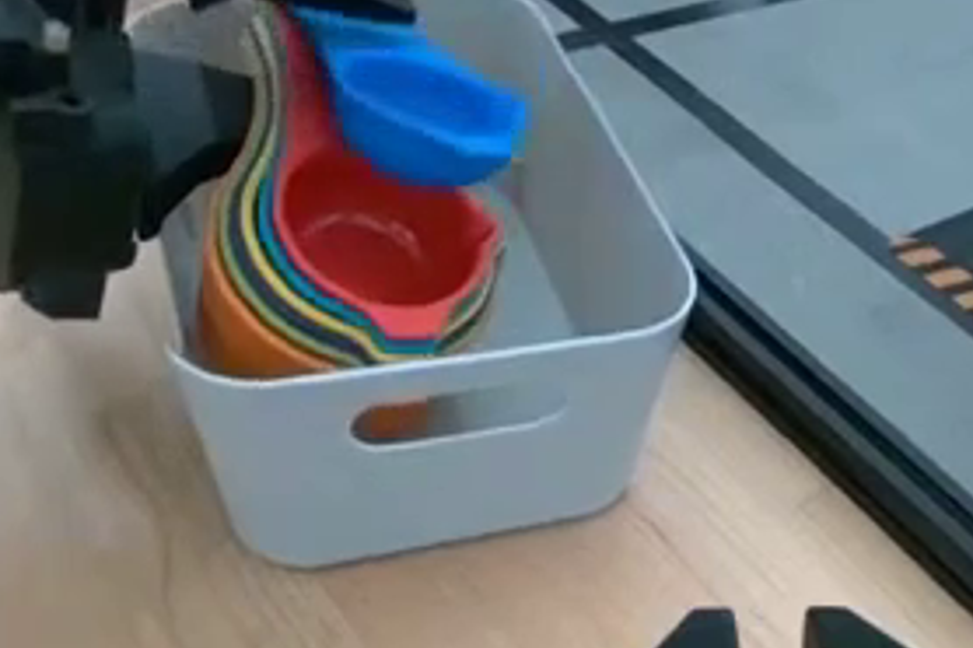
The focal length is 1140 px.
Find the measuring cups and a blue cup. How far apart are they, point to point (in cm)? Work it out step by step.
Measuring cups: pixel (355, 264), depth ≈ 31.7 cm
Blue cup: pixel (407, 106), depth ≈ 31.0 cm
Gap in the image plane ≈ 4.5 cm
Depth gap = 31.7 - 31.0 = 0.7 cm
Distance = sqrt(gap in the image plane^2 + depth gap^2) = sqrt(4.5^2 + 0.7^2) = 4.6 cm
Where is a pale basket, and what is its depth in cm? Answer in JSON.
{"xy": [579, 295], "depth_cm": 39.5}
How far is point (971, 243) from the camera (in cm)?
191.7
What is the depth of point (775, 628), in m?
0.335
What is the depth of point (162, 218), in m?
0.320
